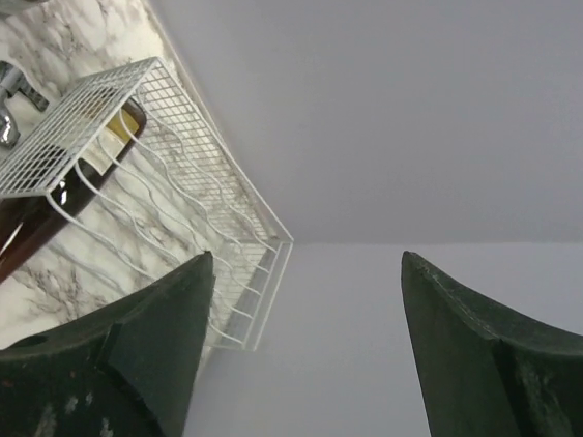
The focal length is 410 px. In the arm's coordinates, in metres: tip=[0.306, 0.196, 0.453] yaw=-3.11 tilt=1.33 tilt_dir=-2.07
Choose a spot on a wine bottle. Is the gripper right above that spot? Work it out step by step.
Wine bottle: pixel (25, 223)
Going straight down, the gripper lands: left of the image
Offset right in the image ≈ 0.096 m
Offset up in the image ≈ 0.040 m
Image right, in the arm's axes = (cos(yaw), sin(yaw)) = (cos(-3.11), sin(-3.11)) = (-1.000, -0.032)
Image up, in the arm's axes = (-sin(yaw), cos(yaw)) = (0.032, -1.000)
Move = offset right × image right + offset up × image up = 0.096 × (-1.000, -0.032) + 0.040 × (0.032, -1.000) = (-0.095, -0.043) m
Target = tip + move = (0.306, 0.196) + (-0.095, -0.043) = (0.211, 0.153) m
Distance to move = √((-0.095)² + (-0.043)²) = 0.104 m
Lined up (within 0.02 m)? 0.104 ≥ 0.02, so no
